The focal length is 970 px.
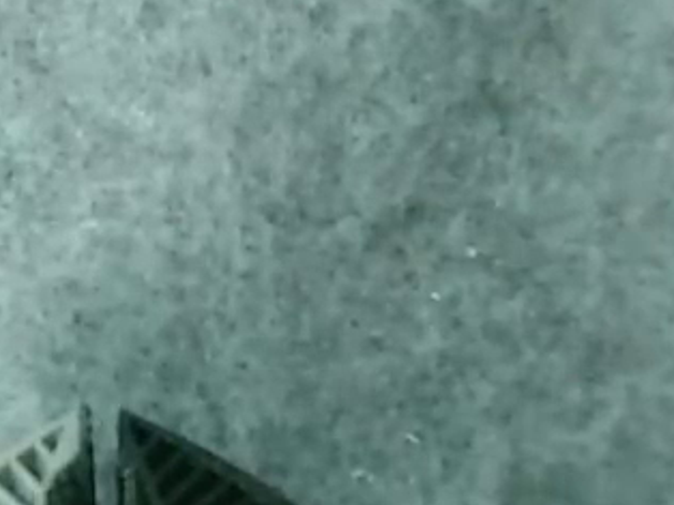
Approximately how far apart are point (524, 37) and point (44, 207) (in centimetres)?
6.7

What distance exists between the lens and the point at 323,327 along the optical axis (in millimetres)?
128

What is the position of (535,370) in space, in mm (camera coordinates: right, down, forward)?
(26, 16, 134)

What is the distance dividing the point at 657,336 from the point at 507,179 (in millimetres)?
29

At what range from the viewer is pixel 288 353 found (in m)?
0.127

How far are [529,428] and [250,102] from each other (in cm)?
5.7

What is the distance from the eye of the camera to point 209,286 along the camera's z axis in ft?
0.411

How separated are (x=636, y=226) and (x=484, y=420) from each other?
0.108 feet

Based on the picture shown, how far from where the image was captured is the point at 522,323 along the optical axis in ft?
0.438

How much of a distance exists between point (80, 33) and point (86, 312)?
0.036m

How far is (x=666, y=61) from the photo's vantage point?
0.450 ft

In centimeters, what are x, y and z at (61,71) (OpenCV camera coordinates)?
(-3.5, -2.3, 12.1)

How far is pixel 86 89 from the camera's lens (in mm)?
122

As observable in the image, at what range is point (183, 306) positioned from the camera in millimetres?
125

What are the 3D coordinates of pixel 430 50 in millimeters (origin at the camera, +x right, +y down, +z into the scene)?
(12, -26, 131)

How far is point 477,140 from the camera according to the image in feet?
0.434

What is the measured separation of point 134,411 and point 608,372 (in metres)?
0.063

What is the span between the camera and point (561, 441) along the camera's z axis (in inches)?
5.30
